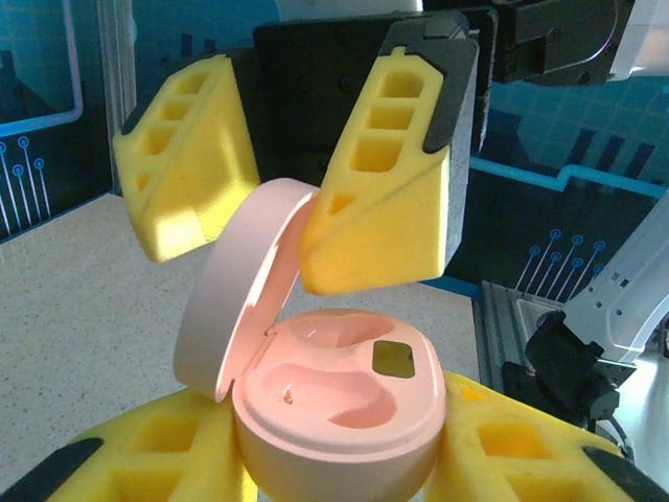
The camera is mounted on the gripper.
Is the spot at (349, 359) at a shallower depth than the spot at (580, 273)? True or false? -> true
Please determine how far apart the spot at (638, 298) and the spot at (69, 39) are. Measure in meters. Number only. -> 0.819
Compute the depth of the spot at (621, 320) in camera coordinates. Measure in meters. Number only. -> 0.365
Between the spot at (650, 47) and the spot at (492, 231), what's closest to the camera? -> spot at (650, 47)
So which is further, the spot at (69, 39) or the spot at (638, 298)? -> spot at (69, 39)
